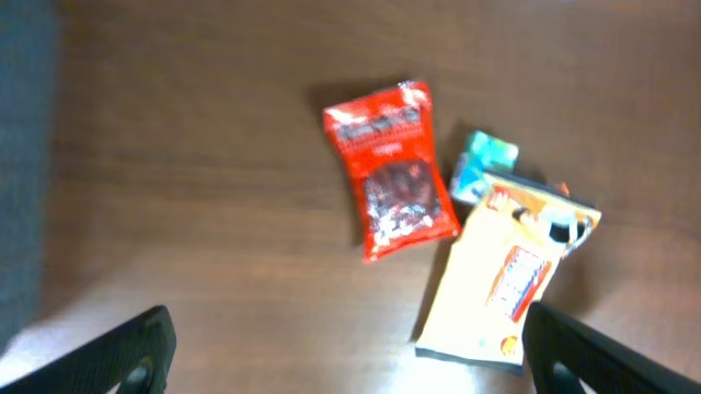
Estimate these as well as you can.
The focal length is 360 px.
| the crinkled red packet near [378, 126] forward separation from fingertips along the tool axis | 28.1 cm |
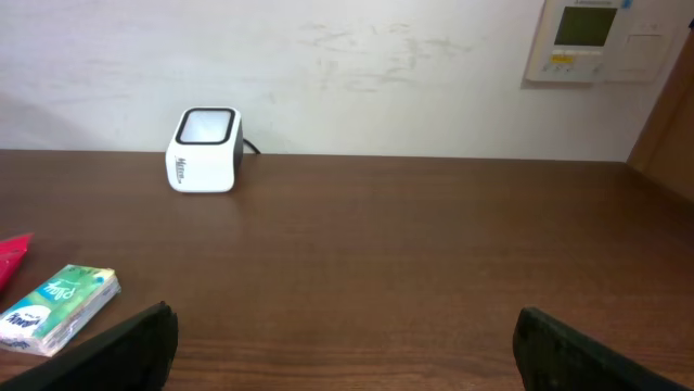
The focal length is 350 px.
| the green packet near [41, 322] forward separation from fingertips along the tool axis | 12.4 cm |
